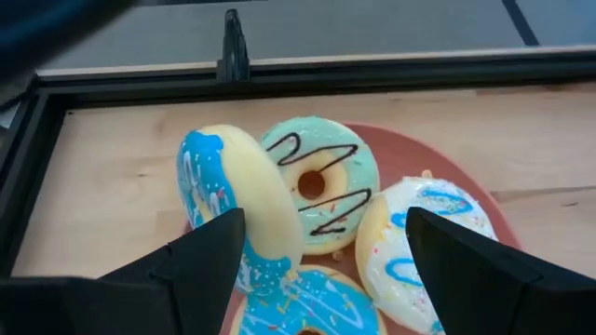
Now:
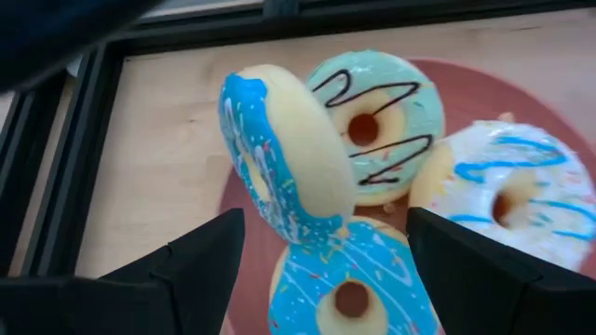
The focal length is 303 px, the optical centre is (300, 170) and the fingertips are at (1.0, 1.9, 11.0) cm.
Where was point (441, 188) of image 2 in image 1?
[381, 235]
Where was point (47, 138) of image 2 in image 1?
out of view
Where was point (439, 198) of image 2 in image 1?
[380, 244]
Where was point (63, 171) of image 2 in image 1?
out of view
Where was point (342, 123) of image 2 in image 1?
[292, 179]
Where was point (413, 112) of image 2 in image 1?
[354, 169]
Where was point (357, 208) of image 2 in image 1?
[309, 257]
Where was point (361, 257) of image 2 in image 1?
[316, 304]
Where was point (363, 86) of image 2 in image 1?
[311, 147]
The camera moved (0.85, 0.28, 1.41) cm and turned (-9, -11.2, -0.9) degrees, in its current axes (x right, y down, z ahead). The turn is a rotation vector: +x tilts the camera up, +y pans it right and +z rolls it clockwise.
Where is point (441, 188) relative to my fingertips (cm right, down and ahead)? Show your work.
Match in image 1: (381, 235)
Lens distortion: small
Without the rotation = (381, 235) rotated by (9, 11.2, 0.9) degrees = (446, 191)
Shift in x = 446 - 441 = 5 px, too small to triangulate
Depth ~ 13.2 cm
Right of the camera = (x - centre x) * depth / focal length = (441 - 300) * 13.2 / 303 = 6.1 cm
Down from the camera = (y - centre y) * depth / focal length = (188 - 170) * 13.2 / 303 = 0.8 cm
Offset = (right, down, depth) - fingertips = (6.1, 0.8, 13.2) - (1.0, 1.9, 11.0) = (5.1, -1.1, 2.2) cm
Between the fingers? no
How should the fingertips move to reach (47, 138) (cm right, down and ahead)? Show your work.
Match in image 1: out of view, so can't triangulate
Depth ~ 23.4 cm
Right of the camera ~ -19.8 cm
Down from the camera ~ -2.6 cm
Offset = (right, down, depth) - fingertips = (-19.8, -2.6, 23.4) - (1.0, 1.9, 11.0) = (-20.8, -4.5, 12.4) cm
Between the fingers? no
